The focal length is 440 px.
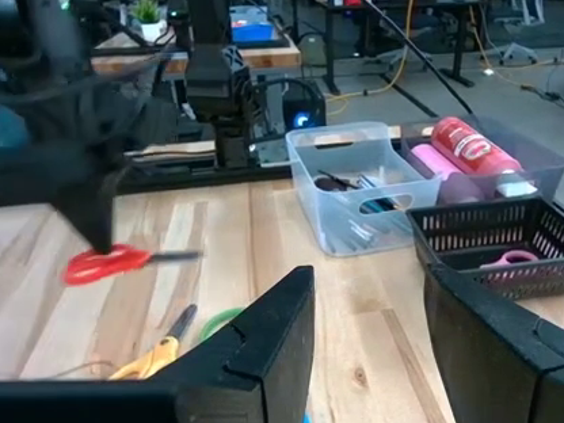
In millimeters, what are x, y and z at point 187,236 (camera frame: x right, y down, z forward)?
(-108, 29, 535)

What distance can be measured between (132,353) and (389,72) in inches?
185.59

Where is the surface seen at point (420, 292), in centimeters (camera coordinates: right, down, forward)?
(13.4, 7.8, 41.1)

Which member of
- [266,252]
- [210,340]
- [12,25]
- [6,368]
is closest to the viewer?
[210,340]

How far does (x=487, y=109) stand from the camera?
368.8 cm

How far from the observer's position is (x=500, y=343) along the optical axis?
6.9 cm

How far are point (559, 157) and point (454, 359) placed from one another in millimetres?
472

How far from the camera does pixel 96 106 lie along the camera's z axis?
0.359 metres

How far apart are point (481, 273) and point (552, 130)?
11.415ft

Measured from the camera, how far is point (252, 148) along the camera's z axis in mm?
673

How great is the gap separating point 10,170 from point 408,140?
1.542 ft

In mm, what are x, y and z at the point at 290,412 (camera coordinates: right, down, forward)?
(2, 36, 78)

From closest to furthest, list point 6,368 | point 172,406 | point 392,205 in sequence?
point 172,406, point 6,368, point 392,205

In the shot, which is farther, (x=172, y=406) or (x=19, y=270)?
(x=19, y=270)

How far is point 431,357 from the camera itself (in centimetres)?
34.3

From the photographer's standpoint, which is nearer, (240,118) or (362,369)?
(362,369)

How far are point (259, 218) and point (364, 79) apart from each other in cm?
417.9

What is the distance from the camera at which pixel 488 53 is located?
186.99 inches

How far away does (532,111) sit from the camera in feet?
11.730

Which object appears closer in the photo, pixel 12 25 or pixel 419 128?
pixel 12 25

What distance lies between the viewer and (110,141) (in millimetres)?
369

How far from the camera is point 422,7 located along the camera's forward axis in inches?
161.34

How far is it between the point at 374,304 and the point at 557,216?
0.213 meters
